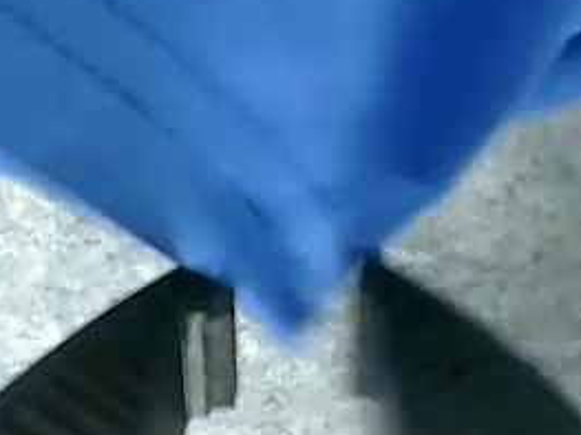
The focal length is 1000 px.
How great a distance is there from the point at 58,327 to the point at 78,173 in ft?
0.181

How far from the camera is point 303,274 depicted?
14.0 centimetres

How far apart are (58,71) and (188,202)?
26mm

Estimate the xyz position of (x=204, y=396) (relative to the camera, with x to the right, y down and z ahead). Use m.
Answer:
(-0.011, 0.022, 0.125)

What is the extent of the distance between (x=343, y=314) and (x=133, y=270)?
4.0 centimetres

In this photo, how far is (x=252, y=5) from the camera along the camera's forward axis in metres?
0.128

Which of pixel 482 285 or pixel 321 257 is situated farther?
pixel 482 285

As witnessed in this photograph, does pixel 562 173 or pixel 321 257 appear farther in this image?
pixel 562 173

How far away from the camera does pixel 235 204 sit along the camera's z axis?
0.460 ft

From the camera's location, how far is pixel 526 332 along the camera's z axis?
19.9 cm

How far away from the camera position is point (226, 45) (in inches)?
5.13

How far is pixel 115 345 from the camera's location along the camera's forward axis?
114 millimetres

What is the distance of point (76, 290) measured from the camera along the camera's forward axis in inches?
6.79

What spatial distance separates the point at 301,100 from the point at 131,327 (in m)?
0.040

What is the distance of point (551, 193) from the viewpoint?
0.570ft

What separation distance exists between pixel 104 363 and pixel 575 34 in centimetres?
8.0

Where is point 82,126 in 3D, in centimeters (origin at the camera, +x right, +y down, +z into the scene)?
(-2.7, -1.2, 12.8)

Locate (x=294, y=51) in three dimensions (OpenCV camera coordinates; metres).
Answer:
(0.001, -0.022, 0.132)

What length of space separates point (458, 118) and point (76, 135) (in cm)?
5.2

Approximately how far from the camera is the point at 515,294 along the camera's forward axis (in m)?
0.191
